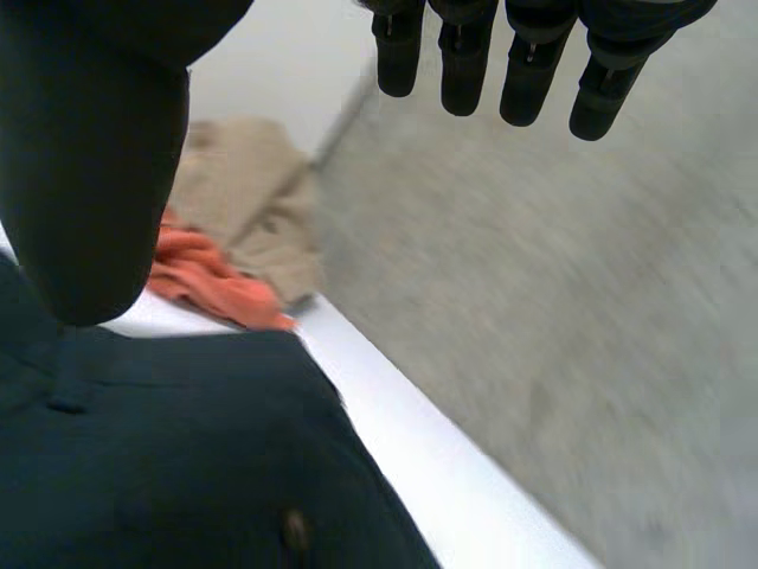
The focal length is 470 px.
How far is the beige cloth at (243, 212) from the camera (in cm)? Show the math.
Actual size ≈ 19.3 cm
Opposite edges: (177, 214), (311, 210)
Apparent size = sqrt((311 - 177)^2 + (214 - 210)^2) = 134 px
Depth = focal length * actual size / apparent size = 470 * 19.3 / 134 = 67.7 cm
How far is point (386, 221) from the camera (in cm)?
81.2
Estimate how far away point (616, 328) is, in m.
0.577
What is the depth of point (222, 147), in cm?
62.6
